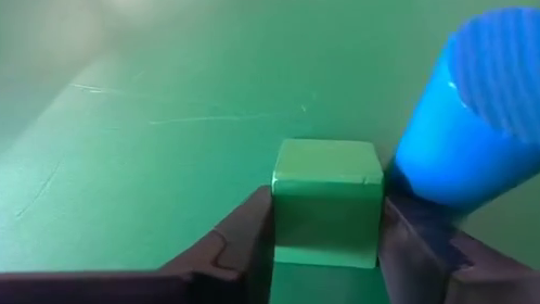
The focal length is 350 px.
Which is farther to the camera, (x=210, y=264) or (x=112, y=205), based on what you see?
(x=112, y=205)

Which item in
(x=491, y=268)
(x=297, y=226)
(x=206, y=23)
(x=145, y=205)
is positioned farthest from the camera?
(x=206, y=23)

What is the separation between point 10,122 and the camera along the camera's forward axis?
13.6cm

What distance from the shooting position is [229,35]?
13.5 cm

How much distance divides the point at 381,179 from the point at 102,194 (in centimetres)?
8.9

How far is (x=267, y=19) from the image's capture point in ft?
0.44

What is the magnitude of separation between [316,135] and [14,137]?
110 mm

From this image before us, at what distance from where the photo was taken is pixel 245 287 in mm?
64

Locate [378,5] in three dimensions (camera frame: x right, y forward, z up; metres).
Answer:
(0.041, 0.129, 0.055)

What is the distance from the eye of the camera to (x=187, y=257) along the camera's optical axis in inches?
2.55

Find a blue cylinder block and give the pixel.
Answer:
[498,108]

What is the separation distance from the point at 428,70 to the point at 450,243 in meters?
0.07

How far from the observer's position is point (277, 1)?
0.14 meters

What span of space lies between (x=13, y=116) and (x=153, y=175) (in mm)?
64

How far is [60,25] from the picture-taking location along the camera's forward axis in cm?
15.0

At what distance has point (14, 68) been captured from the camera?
14.5 centimetres

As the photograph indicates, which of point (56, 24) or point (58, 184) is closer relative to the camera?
point (58, 184)

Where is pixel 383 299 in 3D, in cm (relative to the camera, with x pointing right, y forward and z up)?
(3.1, 9.5, -4.0)

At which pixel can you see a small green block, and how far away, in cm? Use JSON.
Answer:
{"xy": [326, 200], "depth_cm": 9.0}
